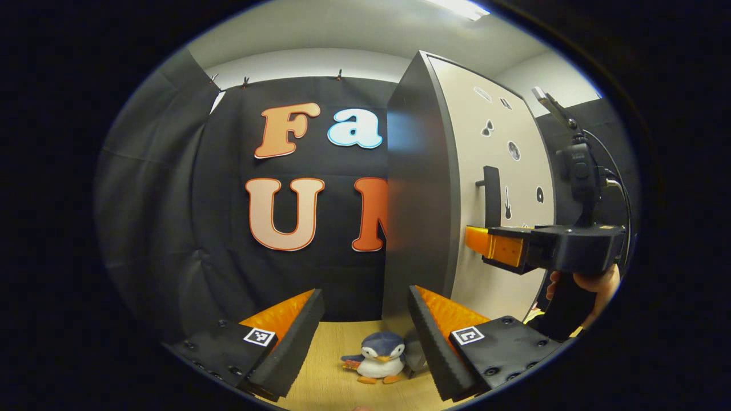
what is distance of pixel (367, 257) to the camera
approximately 643 mm

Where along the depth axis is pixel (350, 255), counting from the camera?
approximately 637 mm

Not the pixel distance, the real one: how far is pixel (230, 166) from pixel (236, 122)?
approximately 249 mm

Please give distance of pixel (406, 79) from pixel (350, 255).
approximately 665 mm

